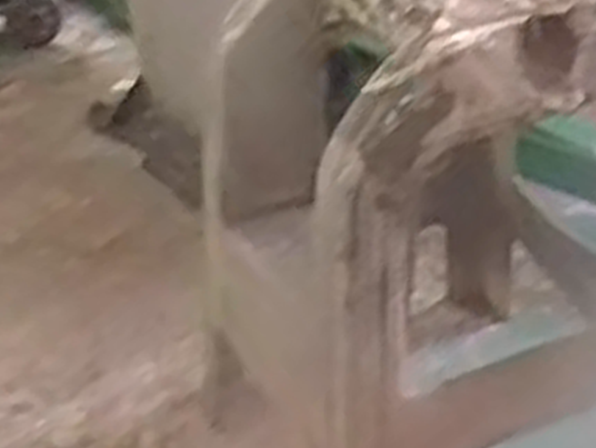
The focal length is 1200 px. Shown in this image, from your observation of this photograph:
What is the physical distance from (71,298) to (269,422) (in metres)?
0.433

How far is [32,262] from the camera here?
1.862m

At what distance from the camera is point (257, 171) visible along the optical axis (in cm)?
132.2

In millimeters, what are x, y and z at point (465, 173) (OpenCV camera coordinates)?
(222, -68, 1577)

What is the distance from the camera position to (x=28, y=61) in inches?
102.15

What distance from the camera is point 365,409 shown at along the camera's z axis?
1.163 m

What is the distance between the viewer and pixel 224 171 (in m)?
1.333

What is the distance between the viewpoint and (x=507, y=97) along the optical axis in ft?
3.434

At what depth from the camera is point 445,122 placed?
103.4 cm

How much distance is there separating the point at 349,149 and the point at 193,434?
60.5cm

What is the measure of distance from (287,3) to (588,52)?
0.357m

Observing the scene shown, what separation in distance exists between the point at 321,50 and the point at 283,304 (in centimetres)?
29.9

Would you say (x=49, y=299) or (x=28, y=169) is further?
(x=28, y=169)

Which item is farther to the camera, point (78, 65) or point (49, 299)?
point (78, 65)

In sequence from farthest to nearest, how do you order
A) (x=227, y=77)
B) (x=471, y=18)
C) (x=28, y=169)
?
(x=28, y=169) → (x=227, y=77) → (x=471, y=18)

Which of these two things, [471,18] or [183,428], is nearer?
[471,18]

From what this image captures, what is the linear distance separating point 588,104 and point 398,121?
0.198 meters

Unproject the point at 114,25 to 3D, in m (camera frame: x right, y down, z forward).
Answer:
(-0.388, -0.423, 2.628)

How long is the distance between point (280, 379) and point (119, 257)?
51.5 centimetres

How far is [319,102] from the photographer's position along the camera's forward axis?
129.4 cm

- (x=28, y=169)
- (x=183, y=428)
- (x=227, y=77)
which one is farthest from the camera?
(x=28, y=169)

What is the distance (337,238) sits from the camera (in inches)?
42.93

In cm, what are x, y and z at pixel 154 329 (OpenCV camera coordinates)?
(-20.0, 14.8, 169.9)
